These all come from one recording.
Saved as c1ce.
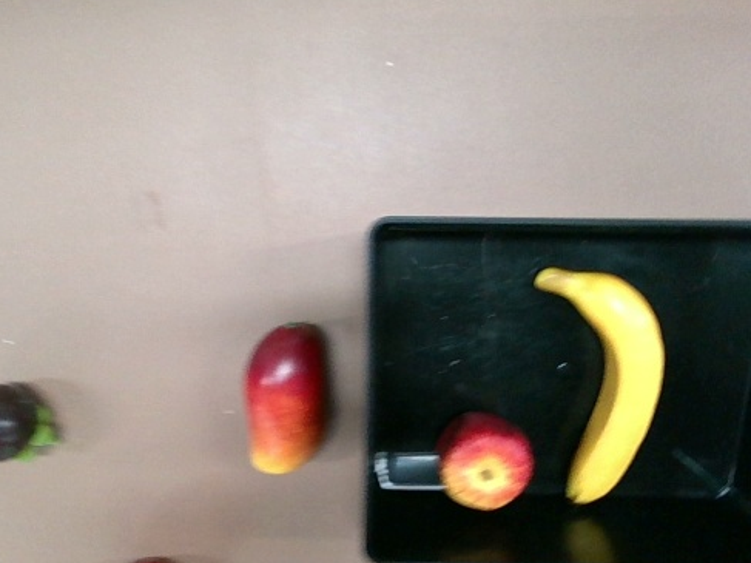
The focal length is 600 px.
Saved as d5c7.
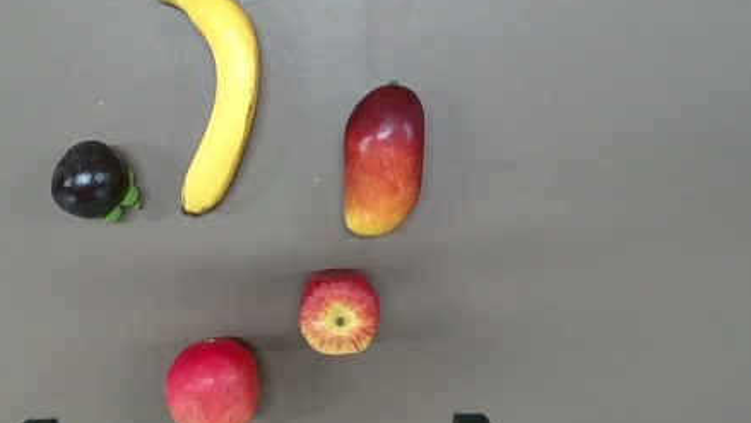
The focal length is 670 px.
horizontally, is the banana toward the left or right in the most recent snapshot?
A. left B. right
A
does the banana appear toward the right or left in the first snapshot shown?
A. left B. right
B
